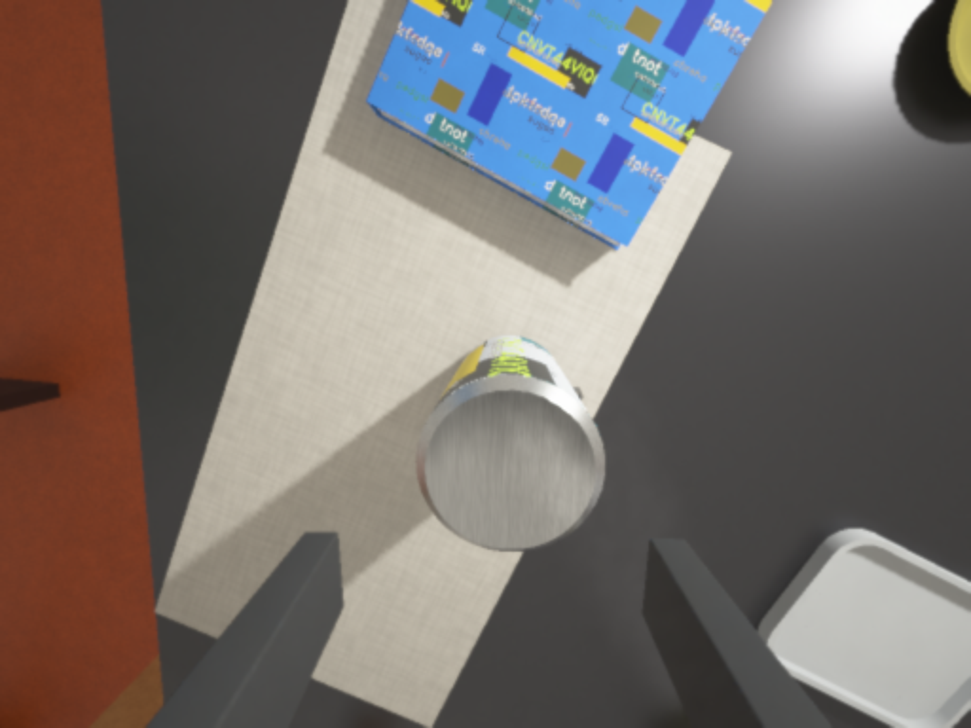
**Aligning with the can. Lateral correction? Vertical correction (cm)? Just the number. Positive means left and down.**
-0.6, -1.3

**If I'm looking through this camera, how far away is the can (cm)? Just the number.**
13.6

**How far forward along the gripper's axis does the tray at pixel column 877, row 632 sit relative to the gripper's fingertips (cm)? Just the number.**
15.0

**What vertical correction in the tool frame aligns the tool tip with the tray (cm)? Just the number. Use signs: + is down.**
+16.2

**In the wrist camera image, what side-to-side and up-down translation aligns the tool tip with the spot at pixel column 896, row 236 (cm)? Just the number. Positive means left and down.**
-22.6, -9.3

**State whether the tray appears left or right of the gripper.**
right

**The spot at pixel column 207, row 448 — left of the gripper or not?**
Yes.

